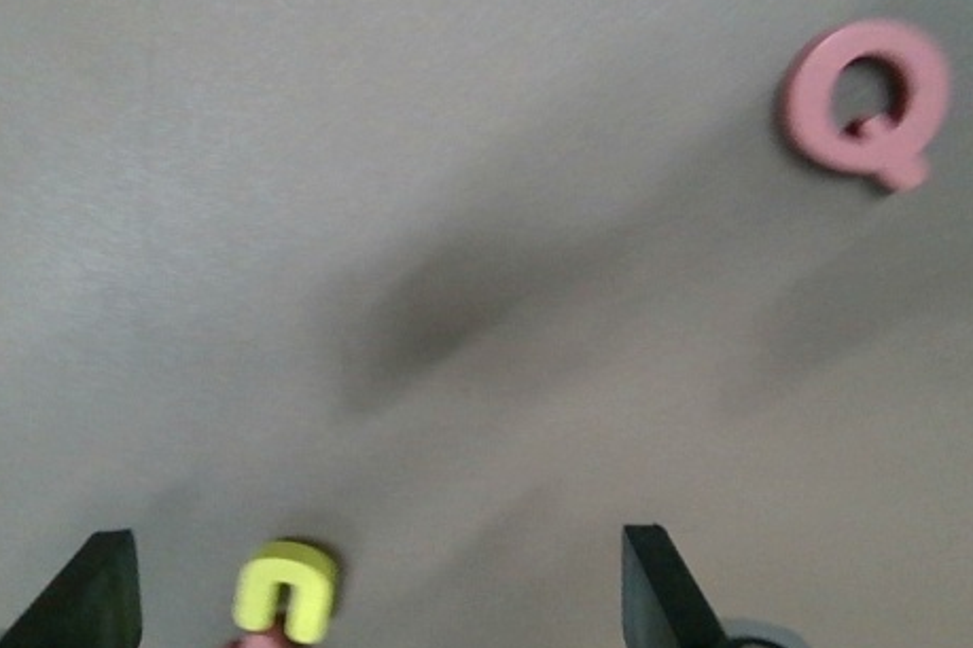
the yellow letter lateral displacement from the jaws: Left 2.8 cm.
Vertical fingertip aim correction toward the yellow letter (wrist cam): Down.
